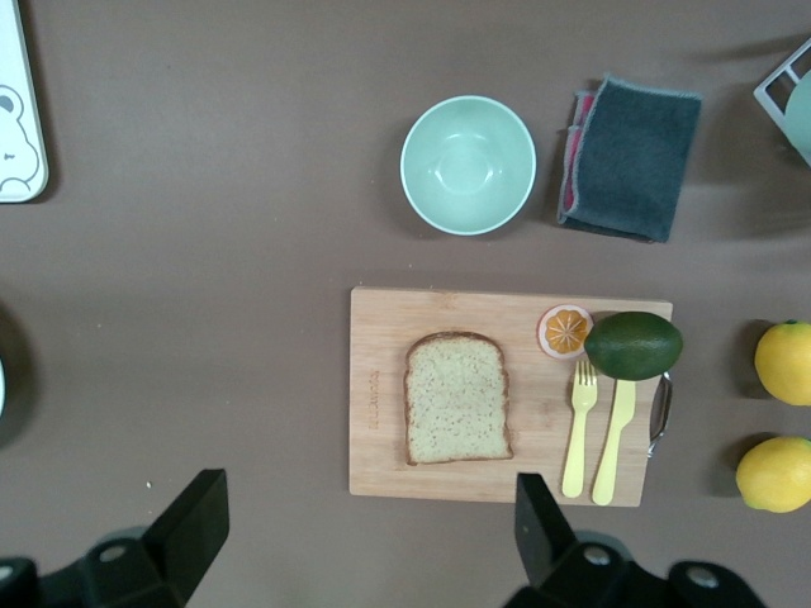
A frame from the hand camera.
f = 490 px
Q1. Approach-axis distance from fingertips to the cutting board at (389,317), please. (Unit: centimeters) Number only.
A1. 35.1

